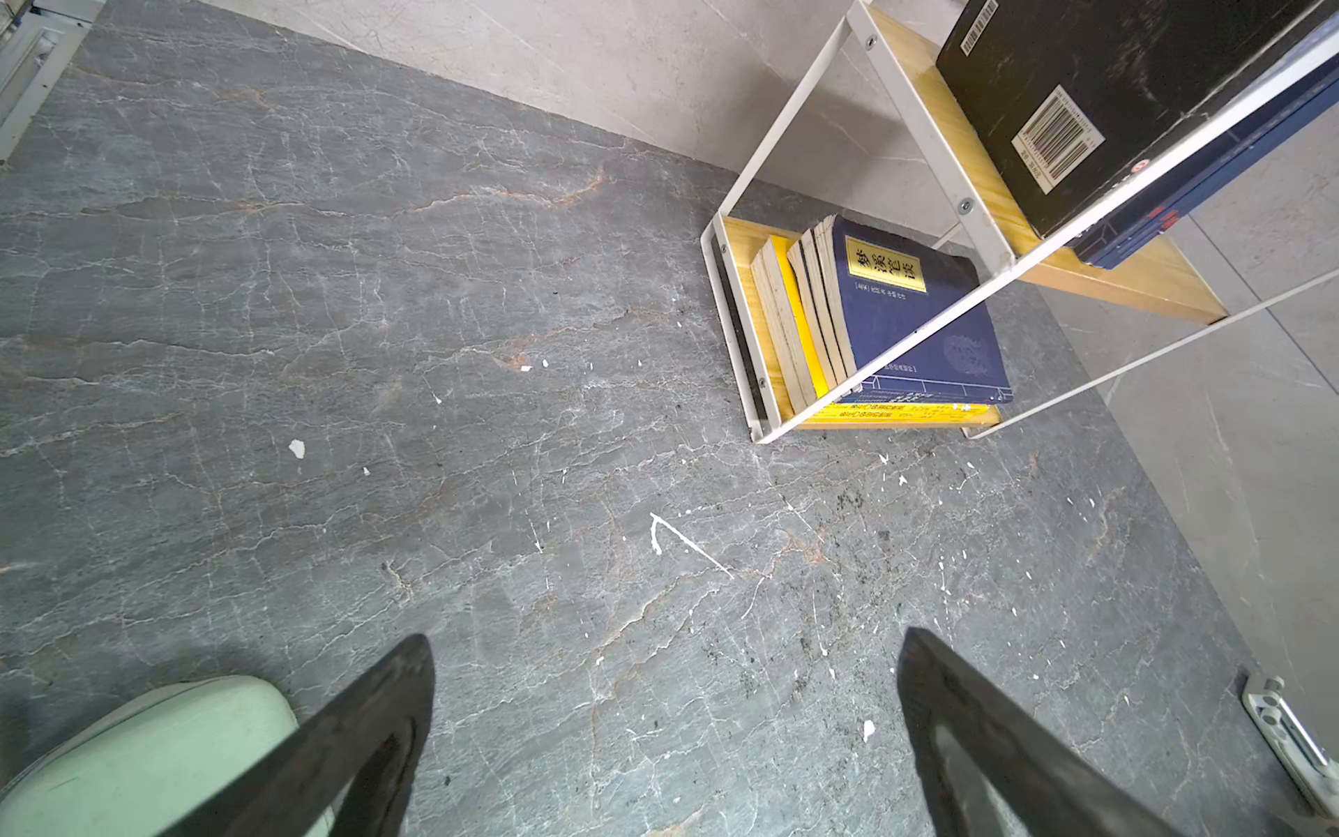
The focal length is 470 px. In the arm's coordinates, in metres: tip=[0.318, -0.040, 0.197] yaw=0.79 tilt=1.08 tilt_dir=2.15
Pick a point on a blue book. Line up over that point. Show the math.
Blue book: pixel (899, 280)
Going straight down, the gripper lands at: (527, 701)
Error right in the image ≈ 0.237 m
Error up in the image ≈ 0.272 m
Image right, in the arm's axes = (cos(yaw), sin(yaw)) = (cos(0.79), sin(0.79)) = (0.704, 0.710)
Image up, in the arm's axes = (-sin(yaw), cos(yaw)) = (-0.710, 0.704)
Move = error right × image right + error up × image up = 0.237 × (0.704, 0.710) + 0.272 × (-0.710, 0.704) = (-0.026, 0.360) m
New position = tip + move = (0.318, -0.040) + (-0.026, 0.360) = (0.292, 0.320) m
Length of the move = √((-0.026)² + 0.360²) = 0.361 m
Lined up to begin with (within 0.02 m)? 0.361 ≥ 0.02, so no
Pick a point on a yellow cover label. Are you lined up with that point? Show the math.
Yellow cover label: pixel (778, 242)
Going straight down, the gripper lands at: (527, 701)
Error right in the image ≈ 0.147 m
Error up in the image ≈ 0.306 m
Image right, in the arm's axes = (cos(yaw), sin(yaw)) = (cos(0.79), sin(0.79)) = (0.704, 0.710)
Image up, in the arm's axes = (-sin(yaw), cos(yaw)) = (-0.710, 0.704)
Move = error right × image right + error up × image up = 0.147 × (0.704, 0.710) + 0.306 × (-0.710, 0.704) = (-0.114, 0.320) m
New position = tip + move = (0.318, -0.040) + (-0.114, 0.320) = (0.204, 0.280) m
Length of the move = √((-0.114)² + 0.320²) = 0.340 m
Lined up (within 0.02 m)? 0.340 ≥ 0.02, so no
